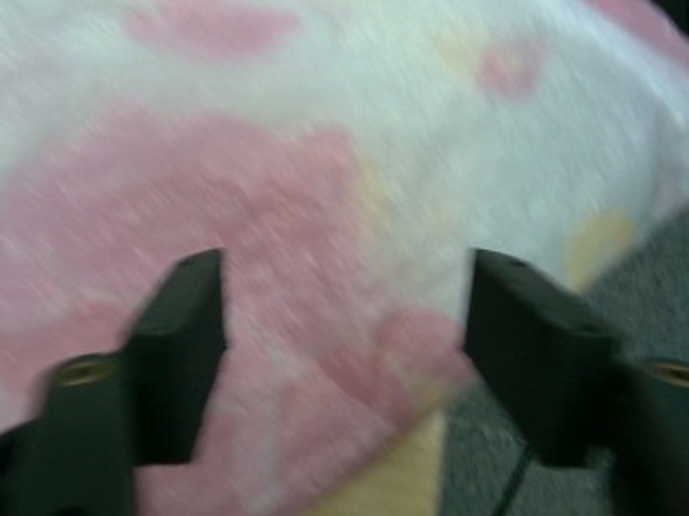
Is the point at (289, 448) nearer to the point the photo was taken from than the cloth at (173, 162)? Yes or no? Yes
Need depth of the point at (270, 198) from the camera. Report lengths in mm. 163 mm from the camera.
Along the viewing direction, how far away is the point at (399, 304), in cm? The camera is 15.4 cm from the point at (399, 304).
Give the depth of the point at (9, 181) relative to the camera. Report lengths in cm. 15.1 cm, roughly.
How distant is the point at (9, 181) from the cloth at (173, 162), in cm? Best guess: 5.6 cm.
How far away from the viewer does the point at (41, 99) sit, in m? The camera is 0.166 m from the point at (41, 99).
